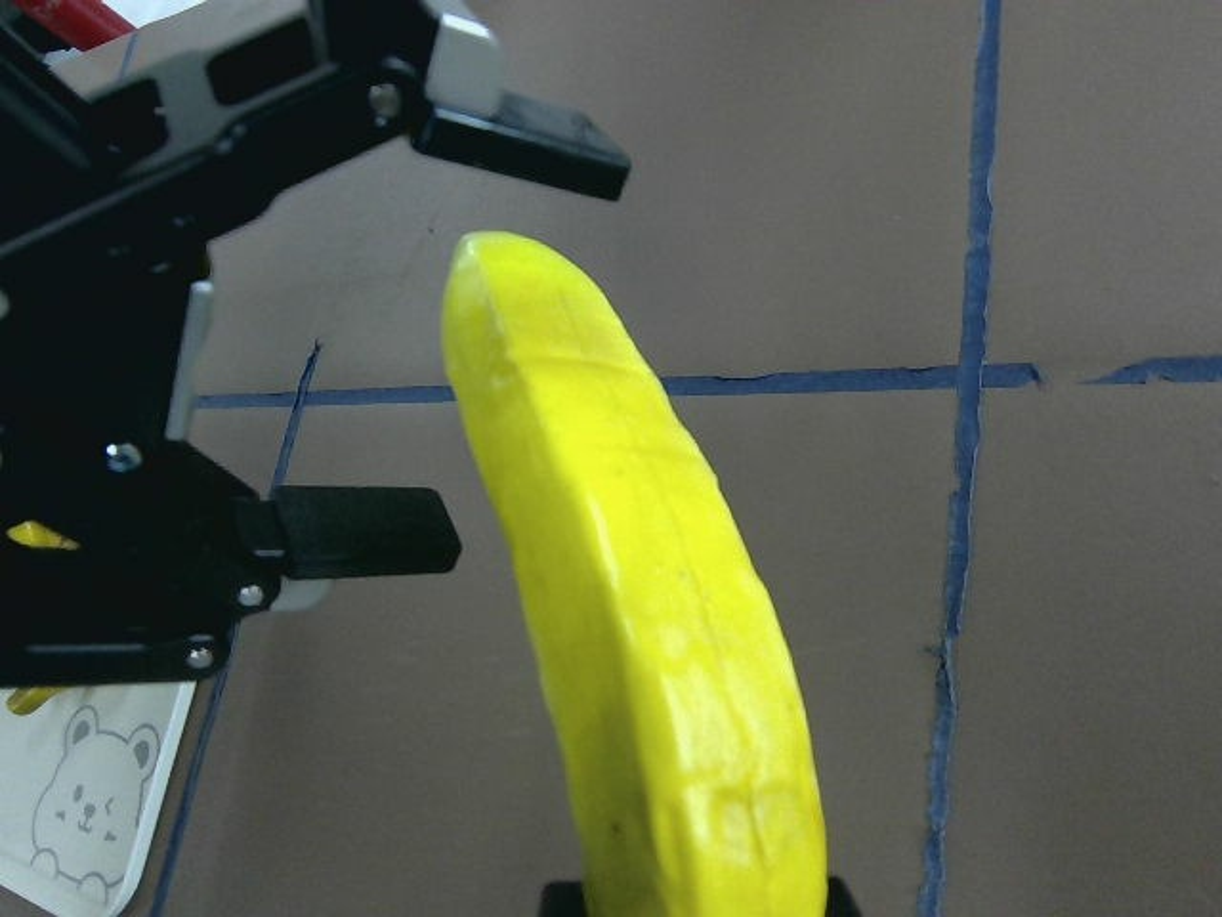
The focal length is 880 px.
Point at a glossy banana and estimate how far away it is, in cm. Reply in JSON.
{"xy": [659, 644], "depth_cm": 12.0}
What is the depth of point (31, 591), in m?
0.164
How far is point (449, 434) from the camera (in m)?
0.487
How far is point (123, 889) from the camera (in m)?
0.498
